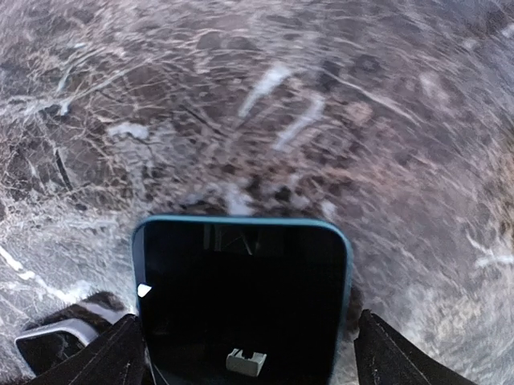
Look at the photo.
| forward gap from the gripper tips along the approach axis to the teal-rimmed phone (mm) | 7 |
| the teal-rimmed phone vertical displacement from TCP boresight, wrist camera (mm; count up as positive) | +13 |
